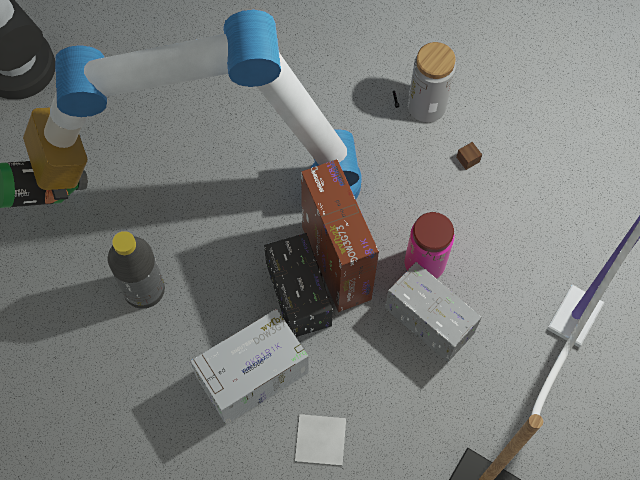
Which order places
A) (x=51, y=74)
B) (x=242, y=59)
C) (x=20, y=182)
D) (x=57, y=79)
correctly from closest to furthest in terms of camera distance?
(x=242, y=59)
(x=57, y=79)
(x=20, y=182)
(x=51, y=74)

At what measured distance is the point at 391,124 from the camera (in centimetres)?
170.9

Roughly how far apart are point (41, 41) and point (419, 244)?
2.216 feet

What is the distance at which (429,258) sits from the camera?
59.53 inches

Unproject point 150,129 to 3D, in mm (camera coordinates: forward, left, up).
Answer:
(1703, 274, 179)

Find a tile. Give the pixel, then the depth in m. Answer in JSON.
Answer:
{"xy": [320, 440], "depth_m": 1.507}

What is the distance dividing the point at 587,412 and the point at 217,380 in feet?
1.764

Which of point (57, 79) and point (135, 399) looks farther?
point (135, 399)

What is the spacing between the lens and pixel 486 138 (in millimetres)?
1701

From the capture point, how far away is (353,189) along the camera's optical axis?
1.625 m

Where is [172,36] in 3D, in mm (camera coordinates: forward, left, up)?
(1772, 248, 342)

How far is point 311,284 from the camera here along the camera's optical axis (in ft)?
4.987

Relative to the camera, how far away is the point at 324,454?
1.499 meters

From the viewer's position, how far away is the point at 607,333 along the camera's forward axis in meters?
1.574

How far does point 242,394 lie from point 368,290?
246 millimetres

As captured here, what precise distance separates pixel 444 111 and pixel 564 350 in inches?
20.89

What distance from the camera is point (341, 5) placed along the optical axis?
5.899 feet

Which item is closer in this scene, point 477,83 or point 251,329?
point 251,329
